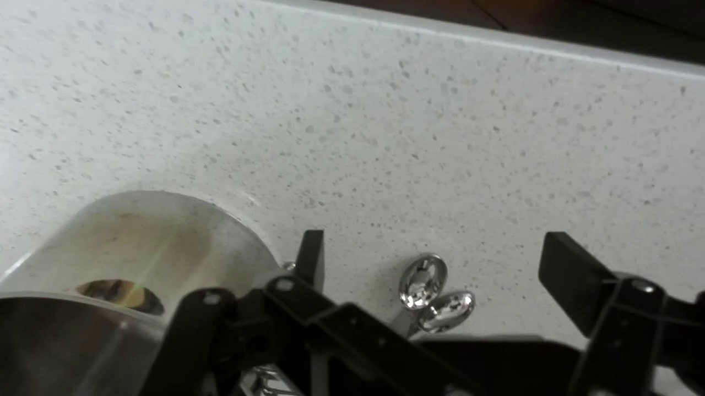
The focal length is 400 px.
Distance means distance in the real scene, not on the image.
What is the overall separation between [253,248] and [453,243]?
13.7 cm

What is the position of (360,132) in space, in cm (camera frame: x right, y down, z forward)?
(0.3, -3.9, 23.4)

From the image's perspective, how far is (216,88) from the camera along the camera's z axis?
224 mm

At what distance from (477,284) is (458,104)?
0.140 metres

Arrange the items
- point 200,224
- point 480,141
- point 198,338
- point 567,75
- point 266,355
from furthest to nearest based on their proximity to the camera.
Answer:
point 200,224 > point 480,141 > point 567,75 > point 266,355 > point 198,338

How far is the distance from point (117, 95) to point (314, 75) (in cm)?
11.5

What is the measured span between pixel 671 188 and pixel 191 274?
28.7 cm

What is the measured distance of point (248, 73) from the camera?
21.9cm

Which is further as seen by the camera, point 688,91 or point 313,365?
point 688,91

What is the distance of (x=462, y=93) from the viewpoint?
0.217 m

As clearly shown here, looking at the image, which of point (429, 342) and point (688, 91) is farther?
point (688, 91)

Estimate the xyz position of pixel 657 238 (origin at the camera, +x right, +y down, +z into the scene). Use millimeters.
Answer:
(196, 25, 263)

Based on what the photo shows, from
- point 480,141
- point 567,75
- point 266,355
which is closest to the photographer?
point 266,355

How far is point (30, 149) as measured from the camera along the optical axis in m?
0.255

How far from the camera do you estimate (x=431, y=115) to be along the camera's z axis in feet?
0.740

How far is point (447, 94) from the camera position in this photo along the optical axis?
21.8 centimetres

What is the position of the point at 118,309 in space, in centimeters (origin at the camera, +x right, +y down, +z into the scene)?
(-11.9, 5.5, 20.3)

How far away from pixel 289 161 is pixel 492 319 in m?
0.201

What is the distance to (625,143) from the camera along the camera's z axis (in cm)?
22.7

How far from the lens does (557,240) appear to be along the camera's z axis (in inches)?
5.83

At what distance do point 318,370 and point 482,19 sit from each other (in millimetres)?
389

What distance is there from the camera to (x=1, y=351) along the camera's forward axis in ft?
0.799
